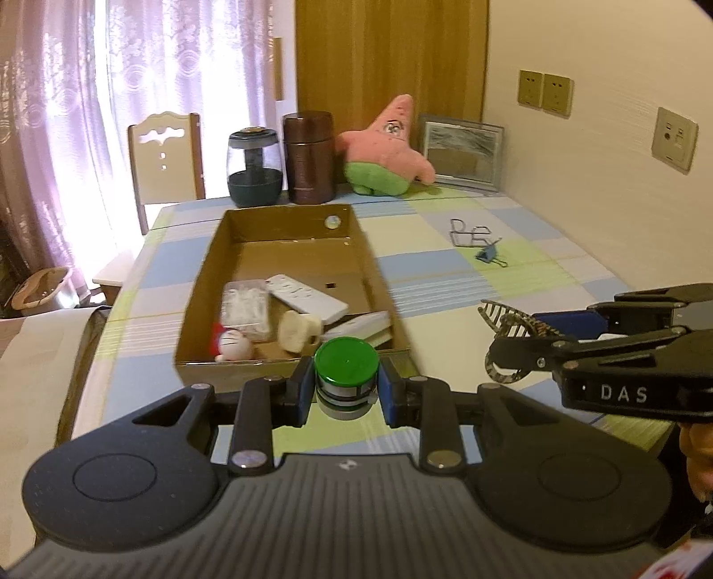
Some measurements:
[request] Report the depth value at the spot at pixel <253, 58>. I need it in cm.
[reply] Depth: 121.5 cm.
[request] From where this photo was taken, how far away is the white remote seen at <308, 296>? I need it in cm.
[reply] Roughly 40.1 cm from the viewpoint.
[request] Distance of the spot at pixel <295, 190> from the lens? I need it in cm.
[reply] 69.7 cm or so.
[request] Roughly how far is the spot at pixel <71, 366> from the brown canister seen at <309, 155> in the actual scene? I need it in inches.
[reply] It's about 31.4 in.
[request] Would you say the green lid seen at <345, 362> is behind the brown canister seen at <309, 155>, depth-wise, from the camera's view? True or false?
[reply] false
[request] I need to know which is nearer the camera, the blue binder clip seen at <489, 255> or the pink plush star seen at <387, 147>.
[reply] That's the blue binder clip.
